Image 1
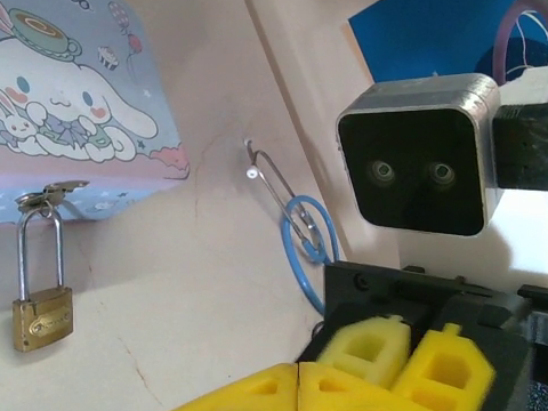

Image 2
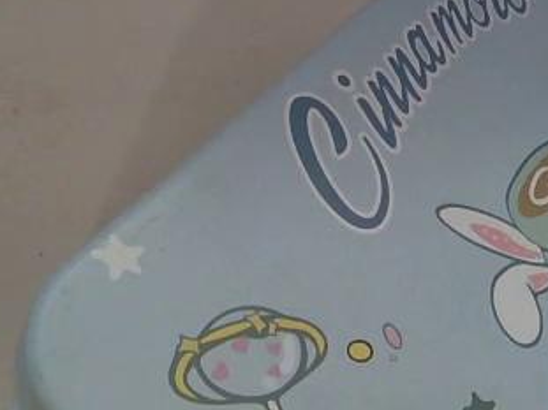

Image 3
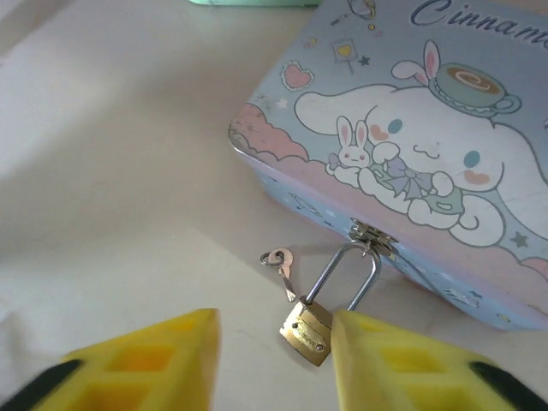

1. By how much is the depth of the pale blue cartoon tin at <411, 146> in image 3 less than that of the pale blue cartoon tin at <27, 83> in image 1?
6.2 cm
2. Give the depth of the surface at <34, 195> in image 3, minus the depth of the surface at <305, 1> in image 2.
4.3 cm
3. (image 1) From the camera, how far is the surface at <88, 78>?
Roughly 24.4 cm
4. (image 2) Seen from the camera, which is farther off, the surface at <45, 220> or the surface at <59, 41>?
The surface at <59, 41>
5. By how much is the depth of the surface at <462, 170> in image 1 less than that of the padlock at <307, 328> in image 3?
6.3 cm
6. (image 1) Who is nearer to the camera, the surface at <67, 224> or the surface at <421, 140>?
The surface at <421, 140>
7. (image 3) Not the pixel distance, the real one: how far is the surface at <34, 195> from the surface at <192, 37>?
Roughly 19.4 cm
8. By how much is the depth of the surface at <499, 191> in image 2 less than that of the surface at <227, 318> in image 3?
9.5 cm
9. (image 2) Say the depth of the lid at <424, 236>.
Roughly 10.5 cm
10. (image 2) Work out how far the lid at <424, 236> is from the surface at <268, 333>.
Roughly 3.2 cm
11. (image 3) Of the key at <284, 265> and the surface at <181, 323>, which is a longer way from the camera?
The key at <284, 265>
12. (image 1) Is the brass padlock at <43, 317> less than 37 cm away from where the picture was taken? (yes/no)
Yes
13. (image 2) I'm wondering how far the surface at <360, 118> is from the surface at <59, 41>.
Roughly 10.8 cm
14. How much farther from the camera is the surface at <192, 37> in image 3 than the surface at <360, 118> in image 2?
19.5 cm
